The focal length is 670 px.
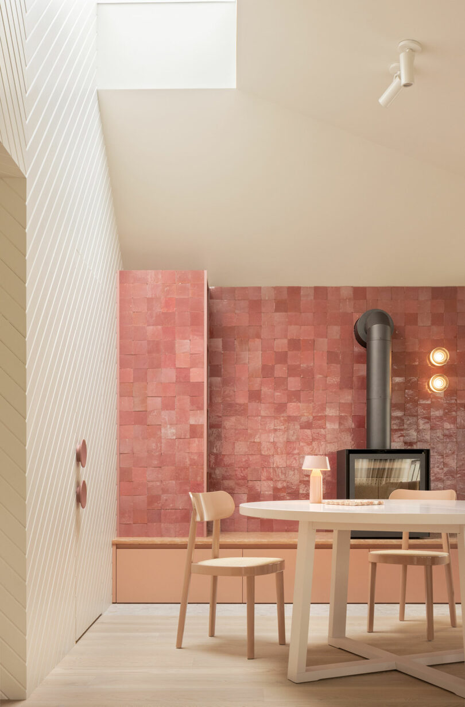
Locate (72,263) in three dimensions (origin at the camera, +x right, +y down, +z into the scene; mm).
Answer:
(-852, -477, 3590)

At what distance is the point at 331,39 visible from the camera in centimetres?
355

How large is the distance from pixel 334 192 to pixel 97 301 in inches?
72.9

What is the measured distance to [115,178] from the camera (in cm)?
479

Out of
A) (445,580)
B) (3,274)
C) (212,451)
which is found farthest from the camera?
(212,451)

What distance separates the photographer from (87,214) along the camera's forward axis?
13.1 ft

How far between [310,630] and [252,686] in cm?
107

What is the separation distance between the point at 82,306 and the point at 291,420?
2.28 metres

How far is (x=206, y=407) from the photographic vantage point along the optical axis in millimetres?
5203

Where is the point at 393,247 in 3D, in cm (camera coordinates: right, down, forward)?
(125, -82, 523)

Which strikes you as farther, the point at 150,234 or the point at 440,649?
the point at 150,234

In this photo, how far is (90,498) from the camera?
400 cm

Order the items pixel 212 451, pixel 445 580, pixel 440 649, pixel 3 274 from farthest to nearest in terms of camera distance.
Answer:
pixel 212 451 → pixel 445 580 → pixel 440 649 → pixel 3 274

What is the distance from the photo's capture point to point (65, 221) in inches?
135

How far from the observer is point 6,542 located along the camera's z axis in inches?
105

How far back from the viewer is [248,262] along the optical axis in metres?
5.37

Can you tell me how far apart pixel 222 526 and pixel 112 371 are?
5.11 feet

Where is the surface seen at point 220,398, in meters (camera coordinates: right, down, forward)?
(-0.10, 0.37, 5.52)

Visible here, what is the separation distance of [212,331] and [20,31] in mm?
3189

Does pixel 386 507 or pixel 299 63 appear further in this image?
pixel 299 63

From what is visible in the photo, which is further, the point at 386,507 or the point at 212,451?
the point at 212,451

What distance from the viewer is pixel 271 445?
549 centimetres

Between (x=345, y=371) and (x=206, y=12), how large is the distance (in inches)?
113
